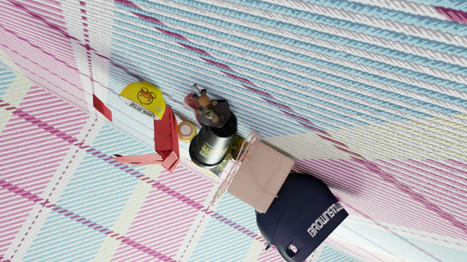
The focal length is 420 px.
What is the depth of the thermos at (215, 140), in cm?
101.1
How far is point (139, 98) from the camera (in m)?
1.043
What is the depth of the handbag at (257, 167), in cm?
100.1
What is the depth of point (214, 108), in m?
0.836
